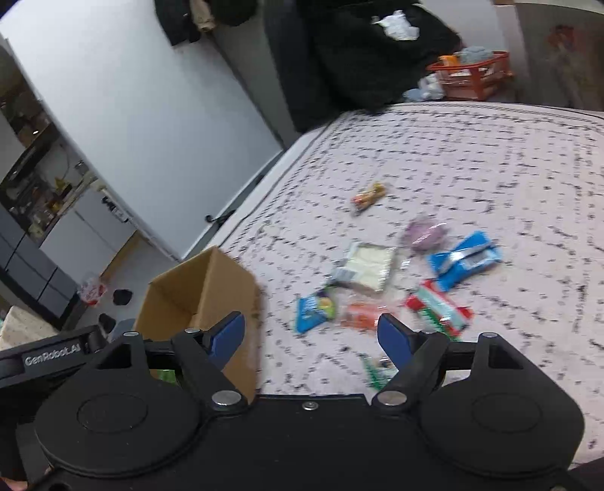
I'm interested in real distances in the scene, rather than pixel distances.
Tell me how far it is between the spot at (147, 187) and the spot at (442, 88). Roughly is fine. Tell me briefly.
Somewhere around 49 inches.
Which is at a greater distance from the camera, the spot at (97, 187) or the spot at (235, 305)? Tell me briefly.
The spot at (97, 187) is the farther one.
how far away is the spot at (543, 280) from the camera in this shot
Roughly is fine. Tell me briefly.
Approximately 7 inches.
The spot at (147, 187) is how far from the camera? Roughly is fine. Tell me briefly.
Looks like 46 inches.
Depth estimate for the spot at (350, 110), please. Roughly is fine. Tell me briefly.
Depth: 23 inches.
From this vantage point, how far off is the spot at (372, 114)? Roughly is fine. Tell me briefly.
It's 21 inches away.
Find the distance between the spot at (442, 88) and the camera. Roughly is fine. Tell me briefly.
19 inches from the camera.
